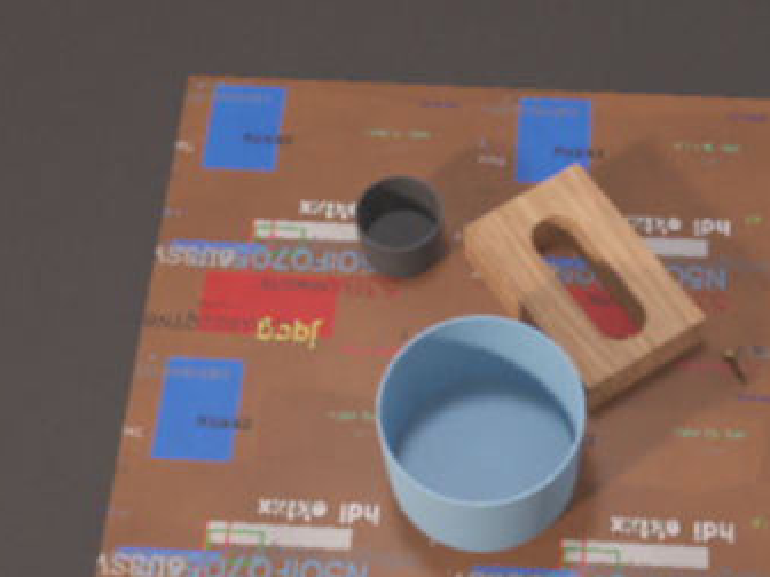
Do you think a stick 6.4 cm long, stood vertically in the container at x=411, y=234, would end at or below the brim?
no

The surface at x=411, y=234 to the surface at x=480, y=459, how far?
13.8 cm

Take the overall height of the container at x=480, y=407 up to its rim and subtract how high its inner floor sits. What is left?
6.5 cm

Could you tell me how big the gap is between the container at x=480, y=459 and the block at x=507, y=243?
1.1 cm

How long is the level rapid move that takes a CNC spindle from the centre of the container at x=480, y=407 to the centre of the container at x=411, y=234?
13.6 cm

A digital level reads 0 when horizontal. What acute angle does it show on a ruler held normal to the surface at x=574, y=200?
90°

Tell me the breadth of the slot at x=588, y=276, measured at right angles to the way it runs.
2.8 cm

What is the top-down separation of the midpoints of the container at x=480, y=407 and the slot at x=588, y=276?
10.7 cm

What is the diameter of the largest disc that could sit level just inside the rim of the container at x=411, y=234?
4.4 cm

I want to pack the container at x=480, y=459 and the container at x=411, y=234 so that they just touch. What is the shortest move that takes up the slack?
6.5 cm

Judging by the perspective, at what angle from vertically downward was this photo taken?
30°

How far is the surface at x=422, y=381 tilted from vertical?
1°

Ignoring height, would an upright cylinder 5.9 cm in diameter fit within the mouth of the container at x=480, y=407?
yes

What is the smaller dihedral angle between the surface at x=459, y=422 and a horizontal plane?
0°

